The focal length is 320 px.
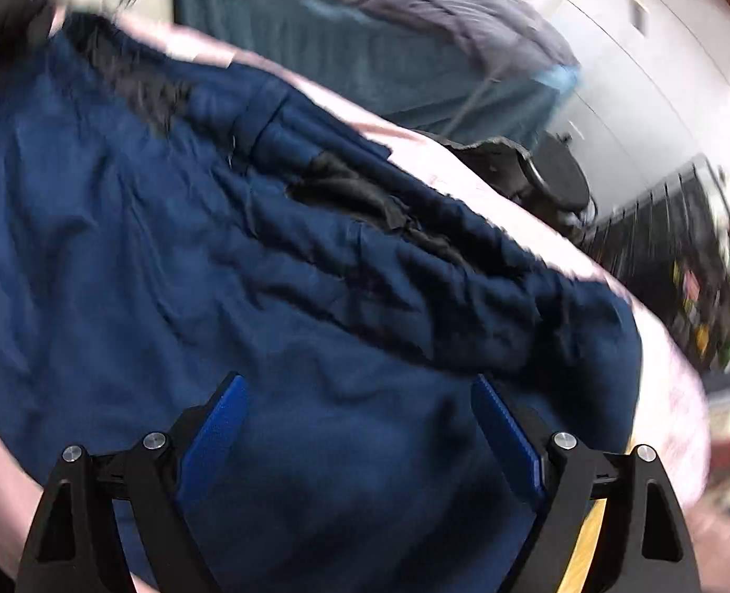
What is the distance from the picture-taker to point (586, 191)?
0.894 meters

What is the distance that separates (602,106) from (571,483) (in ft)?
4.626

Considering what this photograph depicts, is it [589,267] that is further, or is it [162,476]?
[589,267]

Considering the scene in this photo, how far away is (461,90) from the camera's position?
640 mm

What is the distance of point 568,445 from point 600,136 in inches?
55.84

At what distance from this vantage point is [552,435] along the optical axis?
2.84 inches

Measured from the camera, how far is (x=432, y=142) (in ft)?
1.220

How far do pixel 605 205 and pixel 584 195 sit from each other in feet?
1.184

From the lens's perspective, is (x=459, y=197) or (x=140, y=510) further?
(x=459, y=197)

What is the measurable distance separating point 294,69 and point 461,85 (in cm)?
59.5

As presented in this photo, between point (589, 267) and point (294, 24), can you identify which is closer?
point (589, 267)

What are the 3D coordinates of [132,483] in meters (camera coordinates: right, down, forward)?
(-0.052, 0.043, 0.050)

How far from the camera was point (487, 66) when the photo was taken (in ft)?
1.760

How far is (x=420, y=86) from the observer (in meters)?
0.691

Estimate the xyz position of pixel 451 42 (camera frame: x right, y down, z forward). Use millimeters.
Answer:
(195, -553, 527)

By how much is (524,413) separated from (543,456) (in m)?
0.019

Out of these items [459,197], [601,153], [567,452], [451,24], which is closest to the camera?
[567,452]

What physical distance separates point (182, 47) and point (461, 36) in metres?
0.546

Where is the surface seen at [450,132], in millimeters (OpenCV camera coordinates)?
(237, -447, 780)

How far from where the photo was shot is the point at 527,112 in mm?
661

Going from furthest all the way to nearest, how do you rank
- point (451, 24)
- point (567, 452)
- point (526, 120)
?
point (526, 120) → point (451, 24) → point (567, 452)

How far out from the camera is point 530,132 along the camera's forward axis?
0.745 meters

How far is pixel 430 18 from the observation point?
0.497 meters
